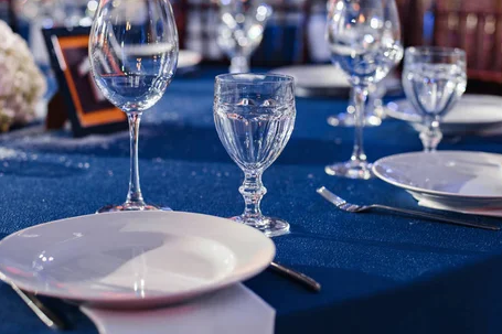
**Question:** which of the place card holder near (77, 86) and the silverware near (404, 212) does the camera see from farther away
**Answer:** The place card holder.

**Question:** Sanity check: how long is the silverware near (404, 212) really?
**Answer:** 0.19 meters.

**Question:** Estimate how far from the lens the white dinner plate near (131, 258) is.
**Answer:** 1.12 meters.

